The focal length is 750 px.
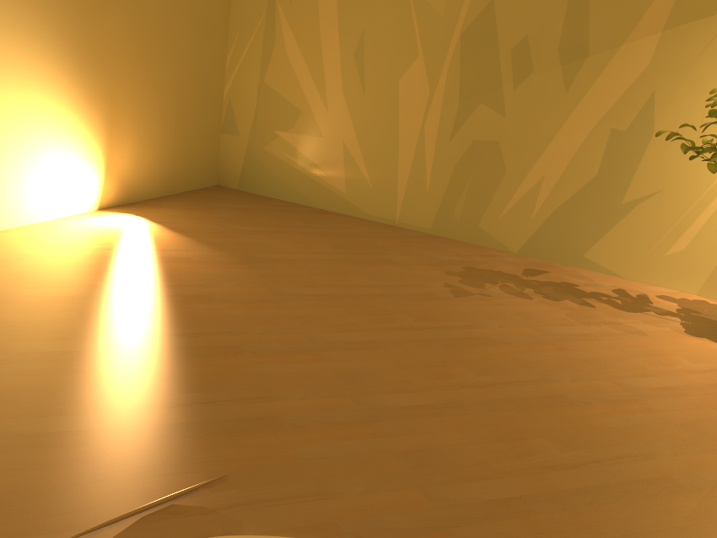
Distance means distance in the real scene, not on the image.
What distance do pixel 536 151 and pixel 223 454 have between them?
2.22m

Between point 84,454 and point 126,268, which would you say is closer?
point 84,454

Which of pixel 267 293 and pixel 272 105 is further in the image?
pixel 272 105

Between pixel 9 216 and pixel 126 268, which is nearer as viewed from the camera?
pixel 126 268

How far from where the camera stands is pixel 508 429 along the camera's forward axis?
5.83 ft

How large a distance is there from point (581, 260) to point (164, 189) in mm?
1951

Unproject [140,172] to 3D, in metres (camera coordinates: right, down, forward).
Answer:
(-0.98, -0.43, 3.37)

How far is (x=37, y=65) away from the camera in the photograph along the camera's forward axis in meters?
2.70

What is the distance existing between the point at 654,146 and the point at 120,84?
7.30ft

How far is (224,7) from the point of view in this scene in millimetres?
3650

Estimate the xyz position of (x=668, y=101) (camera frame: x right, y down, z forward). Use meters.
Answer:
(1.26, -0.68, 3.01)

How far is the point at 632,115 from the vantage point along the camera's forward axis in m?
3.08

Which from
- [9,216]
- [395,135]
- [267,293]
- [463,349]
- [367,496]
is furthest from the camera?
[395,135]

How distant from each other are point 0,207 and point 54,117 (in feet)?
1.30

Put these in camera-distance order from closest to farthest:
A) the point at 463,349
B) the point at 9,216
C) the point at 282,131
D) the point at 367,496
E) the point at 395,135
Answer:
the point at 367,496 < the point at 463,349 < the point at 9,216 < the point at 395,135 < the point at 282,131

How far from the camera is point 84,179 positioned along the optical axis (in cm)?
305

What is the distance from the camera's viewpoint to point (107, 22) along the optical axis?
2.96m

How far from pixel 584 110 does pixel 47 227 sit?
2210mm

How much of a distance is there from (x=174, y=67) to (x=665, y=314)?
7.72 feet

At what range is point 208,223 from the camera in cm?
321

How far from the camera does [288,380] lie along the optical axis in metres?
1.87

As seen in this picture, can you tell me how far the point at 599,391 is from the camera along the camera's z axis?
2.05m

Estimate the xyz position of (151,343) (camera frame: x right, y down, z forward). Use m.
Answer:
(-0.54, 0.20, 1.98)
